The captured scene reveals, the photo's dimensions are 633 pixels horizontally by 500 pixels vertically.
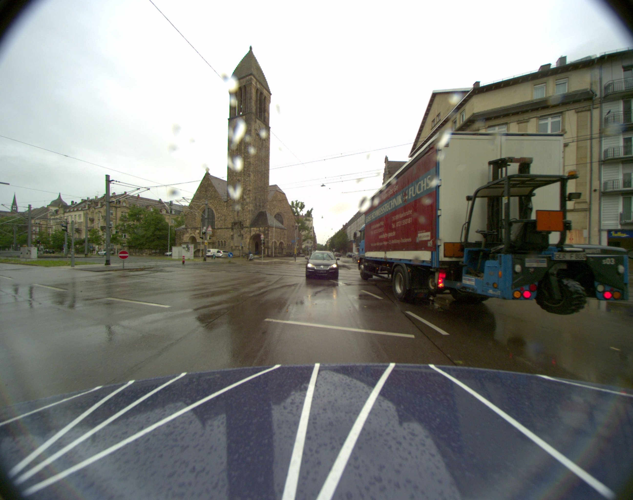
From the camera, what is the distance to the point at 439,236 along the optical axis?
436cm

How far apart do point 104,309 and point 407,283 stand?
8.35 m

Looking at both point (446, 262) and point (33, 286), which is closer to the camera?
point (446, 262)

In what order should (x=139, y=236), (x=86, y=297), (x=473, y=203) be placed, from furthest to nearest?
(x=139, y=236) → (x=86, y=297) → (x=473, y=203)

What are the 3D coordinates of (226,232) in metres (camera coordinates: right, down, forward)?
(-21.76, -4.84, 52.91)

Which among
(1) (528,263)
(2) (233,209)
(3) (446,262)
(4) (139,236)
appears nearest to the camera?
(1) (528,263)

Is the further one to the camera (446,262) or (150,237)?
(150,237)

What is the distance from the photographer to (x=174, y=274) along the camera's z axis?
1395cm

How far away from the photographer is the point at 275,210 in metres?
61.0

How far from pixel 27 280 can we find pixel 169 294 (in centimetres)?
961

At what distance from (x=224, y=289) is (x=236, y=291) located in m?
0.77

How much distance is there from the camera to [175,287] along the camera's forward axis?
9539mm

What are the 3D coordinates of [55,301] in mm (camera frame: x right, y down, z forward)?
(-8412, 1564, 7124)

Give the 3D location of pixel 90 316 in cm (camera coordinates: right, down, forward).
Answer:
(-570, 161, 558)

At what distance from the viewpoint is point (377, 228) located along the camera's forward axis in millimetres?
8516

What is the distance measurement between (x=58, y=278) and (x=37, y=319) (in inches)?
370

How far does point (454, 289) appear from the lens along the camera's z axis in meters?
5.08

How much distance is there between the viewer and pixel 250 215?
4987 cm

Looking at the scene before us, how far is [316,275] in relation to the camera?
11.2 meters

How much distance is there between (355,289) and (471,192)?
5.67 meters

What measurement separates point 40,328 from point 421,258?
8.39m

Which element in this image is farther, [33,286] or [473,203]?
[33,286]

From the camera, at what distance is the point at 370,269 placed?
10.1 m
